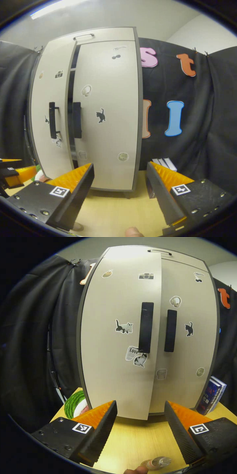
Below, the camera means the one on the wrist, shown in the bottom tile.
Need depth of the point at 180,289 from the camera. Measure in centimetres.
Somewhere near 21 centimetres.
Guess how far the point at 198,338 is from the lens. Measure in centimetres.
24 centimetres from the camera.
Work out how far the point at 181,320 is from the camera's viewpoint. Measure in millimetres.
Its depth is about 232 millimetres.
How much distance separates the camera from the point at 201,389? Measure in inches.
The point at 201,389 sits about 11 inches away.
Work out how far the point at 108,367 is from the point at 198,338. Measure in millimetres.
Estimated: 275 millimetres.
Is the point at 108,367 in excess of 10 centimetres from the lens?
yes
